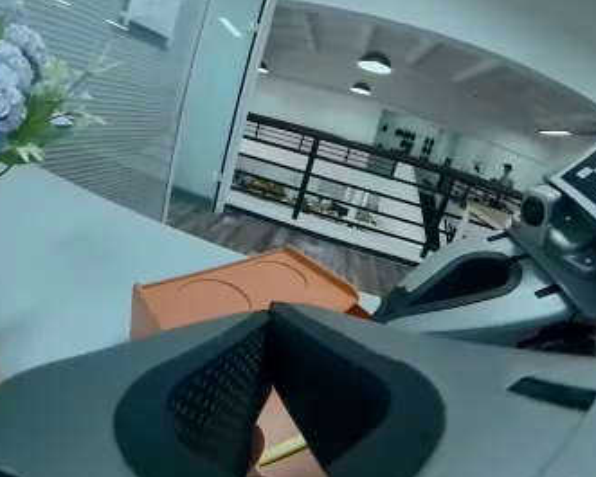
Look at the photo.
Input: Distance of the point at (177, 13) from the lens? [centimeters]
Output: around 89.0 cm
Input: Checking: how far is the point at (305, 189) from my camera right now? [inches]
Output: around 105.5 in
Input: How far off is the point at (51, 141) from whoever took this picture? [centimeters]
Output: around 12.0 cm
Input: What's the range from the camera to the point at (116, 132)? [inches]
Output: around 36.0 in
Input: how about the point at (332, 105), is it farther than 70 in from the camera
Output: yes
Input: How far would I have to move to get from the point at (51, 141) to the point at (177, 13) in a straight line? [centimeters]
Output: around 129.5 cm
